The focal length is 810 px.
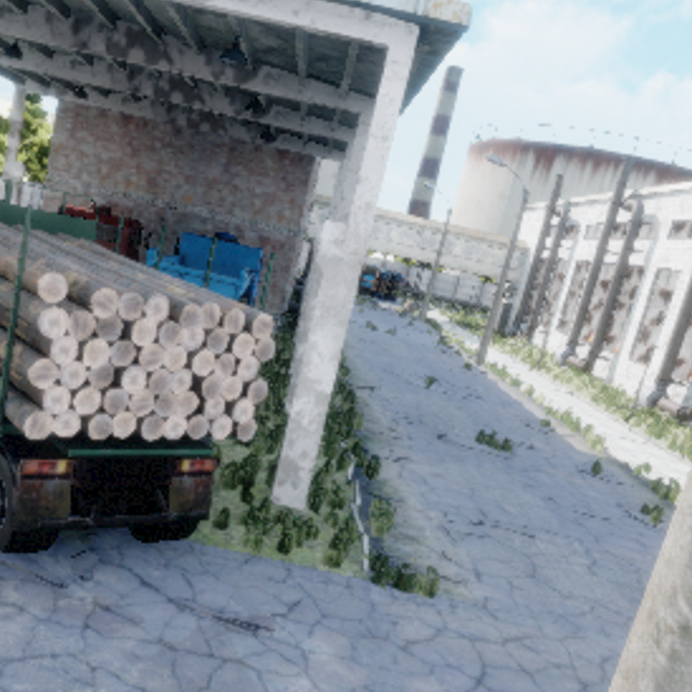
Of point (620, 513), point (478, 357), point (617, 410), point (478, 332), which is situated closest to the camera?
point (620, 513)

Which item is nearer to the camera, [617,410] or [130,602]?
[130,602]

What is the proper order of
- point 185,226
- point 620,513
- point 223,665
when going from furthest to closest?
1. point 185,226
2. point 620,513
3. point 223,665

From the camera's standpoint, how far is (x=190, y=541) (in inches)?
446

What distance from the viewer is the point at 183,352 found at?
9.56m

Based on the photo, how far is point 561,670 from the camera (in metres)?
10.3

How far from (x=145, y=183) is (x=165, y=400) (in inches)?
1005

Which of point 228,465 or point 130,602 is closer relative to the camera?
point 130,602

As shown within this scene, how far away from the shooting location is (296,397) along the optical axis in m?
13.6

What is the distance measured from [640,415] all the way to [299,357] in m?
20.8

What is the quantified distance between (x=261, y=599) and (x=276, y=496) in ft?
12.8

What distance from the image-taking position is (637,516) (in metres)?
19.1

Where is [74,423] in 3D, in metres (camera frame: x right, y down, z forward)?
(-3.09, 0.89, 8.83)

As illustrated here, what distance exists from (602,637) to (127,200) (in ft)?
88.8

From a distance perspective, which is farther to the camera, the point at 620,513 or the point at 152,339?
the point at 620,513

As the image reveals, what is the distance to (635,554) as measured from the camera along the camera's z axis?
53.1 feet

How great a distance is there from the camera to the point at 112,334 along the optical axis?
8.97m

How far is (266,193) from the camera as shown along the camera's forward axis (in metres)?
33.5

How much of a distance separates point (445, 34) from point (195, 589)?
927 centimetres

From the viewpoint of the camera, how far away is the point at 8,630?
310 inches

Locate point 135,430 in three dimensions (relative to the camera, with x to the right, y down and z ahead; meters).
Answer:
(-2.57, 1.05, 9.47)

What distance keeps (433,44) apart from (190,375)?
24.8 feet

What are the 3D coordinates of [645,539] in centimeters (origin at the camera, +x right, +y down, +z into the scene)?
(624, 418, 1748)
